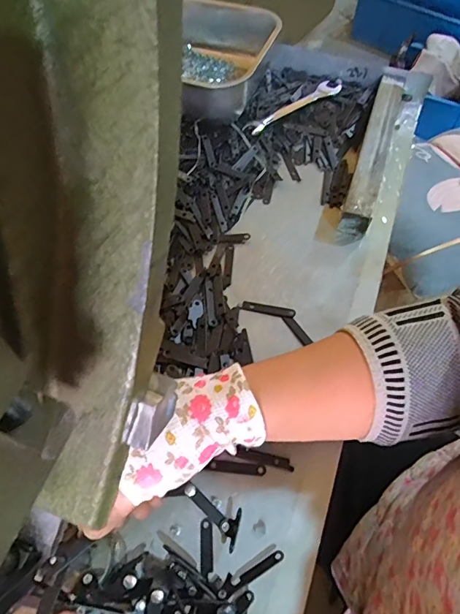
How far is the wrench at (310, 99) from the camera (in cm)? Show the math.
Edges: (252, 131), (342, 84)
Actual span across the view ~ 12.5 cm
Span in the image = sqrt((342 - 252)**2 + (131 - 84)**2) = 102 px
Focal length ~ 440 px
Distance = focal length * actual span / span in the image = 440 * 12.5 / 102 = 53.9 cm
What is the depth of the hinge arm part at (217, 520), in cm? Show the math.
Edges: (186, 485), (234, 548)
Actual span across the view ~ 5.8 cm
Span in the image = sqrt((234 - 186)**2 + (548 - 485)**2) = 79 px
Distance = focal length * actual span / span in the image = 440 * 5.8 / 79 = 32.3 cm
